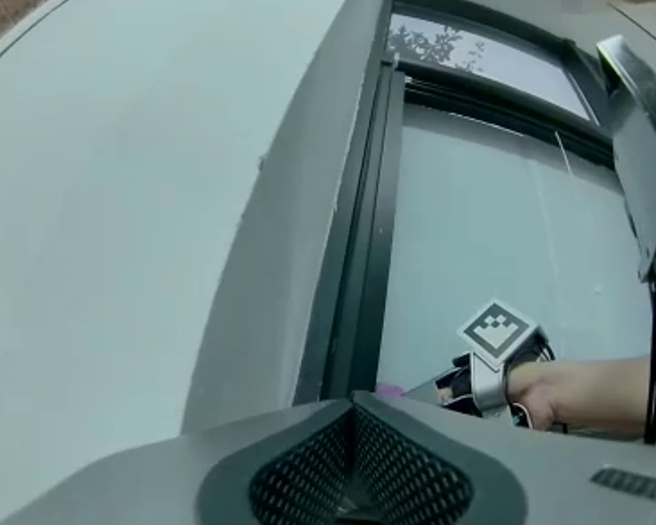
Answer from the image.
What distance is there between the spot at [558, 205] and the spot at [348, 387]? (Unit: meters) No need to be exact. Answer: 0.65 metres
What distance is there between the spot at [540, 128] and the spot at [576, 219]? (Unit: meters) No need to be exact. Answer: 0.28 metres
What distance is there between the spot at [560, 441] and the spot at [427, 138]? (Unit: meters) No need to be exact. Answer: 0.65 metres
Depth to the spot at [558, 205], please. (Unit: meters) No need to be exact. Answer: 0.53 metres
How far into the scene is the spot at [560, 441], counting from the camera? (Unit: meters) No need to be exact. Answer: 0.05 metres
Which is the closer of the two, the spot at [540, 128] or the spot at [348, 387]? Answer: the spot at [348, 387]
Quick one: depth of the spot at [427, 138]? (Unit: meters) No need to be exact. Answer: 0.58 metres
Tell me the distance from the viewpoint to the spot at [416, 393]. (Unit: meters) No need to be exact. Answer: 0.27 metres
